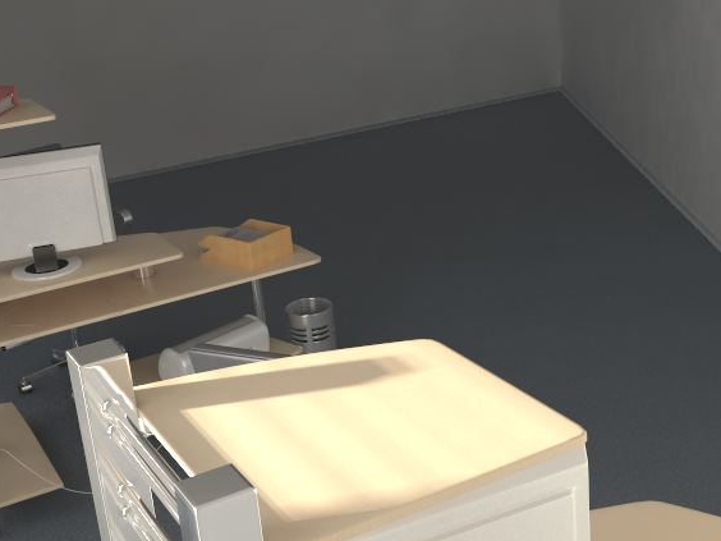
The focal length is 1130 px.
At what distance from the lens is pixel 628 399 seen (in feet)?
15.4

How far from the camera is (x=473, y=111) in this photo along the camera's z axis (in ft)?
32.8

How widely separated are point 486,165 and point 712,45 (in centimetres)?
247

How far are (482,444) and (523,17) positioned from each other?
359 inches

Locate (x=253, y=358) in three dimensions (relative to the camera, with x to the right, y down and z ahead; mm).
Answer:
(-269, 223, 2899)

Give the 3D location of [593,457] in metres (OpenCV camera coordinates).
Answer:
(0.89, 0.71, 4.29)

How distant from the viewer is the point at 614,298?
5725 millimetres

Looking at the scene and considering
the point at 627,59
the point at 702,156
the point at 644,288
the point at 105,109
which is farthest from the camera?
the point at 105,109

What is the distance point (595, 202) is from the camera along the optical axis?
7236 millimetres

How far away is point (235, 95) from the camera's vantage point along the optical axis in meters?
9.06

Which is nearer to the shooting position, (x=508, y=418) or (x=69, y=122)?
(x=508, y=418)

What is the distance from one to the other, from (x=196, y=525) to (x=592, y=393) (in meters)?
3.71

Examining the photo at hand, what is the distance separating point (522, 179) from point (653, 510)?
5396 mm

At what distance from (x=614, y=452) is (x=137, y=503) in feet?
9.69

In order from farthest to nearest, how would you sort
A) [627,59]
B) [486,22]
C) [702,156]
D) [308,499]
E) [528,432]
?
[486,22], [627,59], [702,156], [528,432], [308,499]

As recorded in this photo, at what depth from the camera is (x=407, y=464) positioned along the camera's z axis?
1479 mm

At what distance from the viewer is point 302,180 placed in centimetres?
833

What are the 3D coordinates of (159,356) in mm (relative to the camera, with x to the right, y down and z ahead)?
(-851, 362, 4874)

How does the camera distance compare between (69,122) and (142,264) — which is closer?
(142,264)

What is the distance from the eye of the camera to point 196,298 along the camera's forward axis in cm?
627

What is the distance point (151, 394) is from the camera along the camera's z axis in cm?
175

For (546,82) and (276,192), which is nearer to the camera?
(276,192)

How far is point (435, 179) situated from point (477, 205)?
725 millimetres
